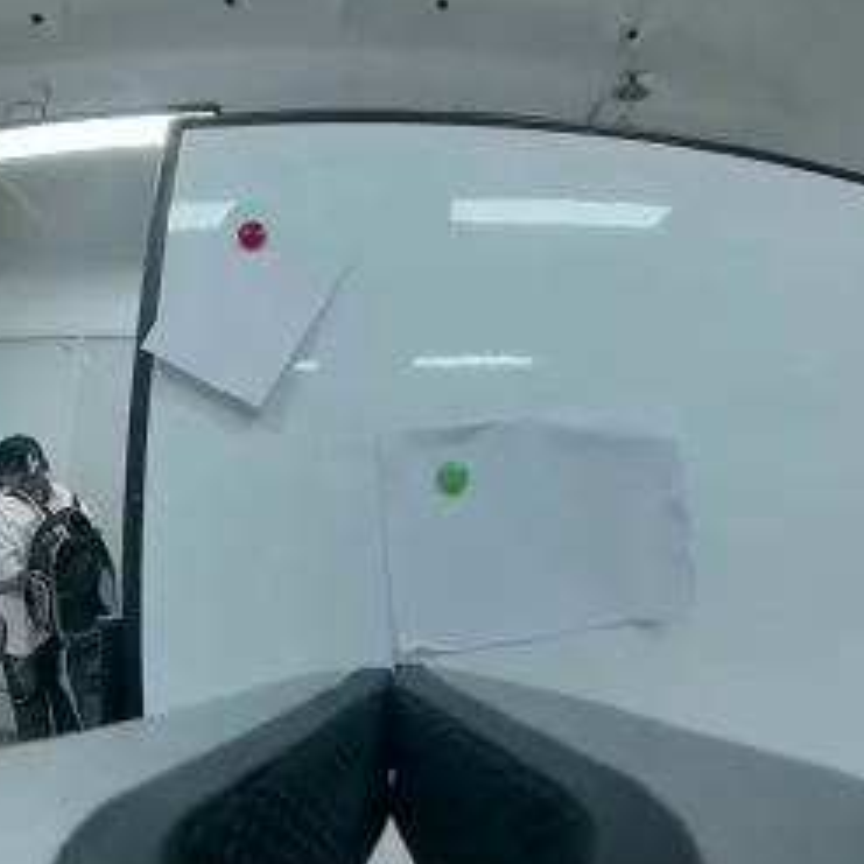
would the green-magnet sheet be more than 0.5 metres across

no

